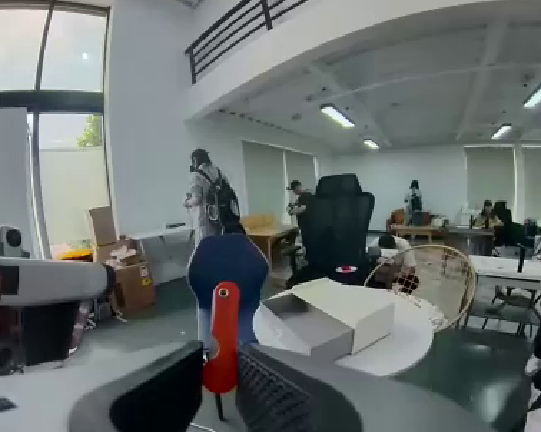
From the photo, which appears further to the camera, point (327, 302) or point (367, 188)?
point (367, 188)

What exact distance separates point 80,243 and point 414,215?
7195 millimetres

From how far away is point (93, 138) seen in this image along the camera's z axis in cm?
227.2

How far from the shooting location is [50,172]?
6.059 ft

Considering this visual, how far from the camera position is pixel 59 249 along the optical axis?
1912mm

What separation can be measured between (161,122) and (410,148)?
586.7 cm

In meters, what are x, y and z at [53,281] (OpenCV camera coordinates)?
(-0.135, 0.039, 0.090)

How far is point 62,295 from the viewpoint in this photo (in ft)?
0.304

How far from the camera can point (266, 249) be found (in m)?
3.605

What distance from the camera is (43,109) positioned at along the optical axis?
1.685 m

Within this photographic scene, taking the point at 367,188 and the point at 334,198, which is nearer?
the point at 334,198

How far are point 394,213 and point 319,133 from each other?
293.3 cm

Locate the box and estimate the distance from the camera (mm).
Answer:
(332, 313), 470 mm

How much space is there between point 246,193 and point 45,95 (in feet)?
11.782

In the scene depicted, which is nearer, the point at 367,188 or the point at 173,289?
the point at 173,289

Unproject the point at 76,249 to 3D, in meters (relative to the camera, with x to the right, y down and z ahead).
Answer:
(-2.489, 0.388, 2.084)

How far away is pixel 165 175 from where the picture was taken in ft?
9.254

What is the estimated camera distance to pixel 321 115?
4136 mm

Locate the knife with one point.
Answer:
(219, 332)
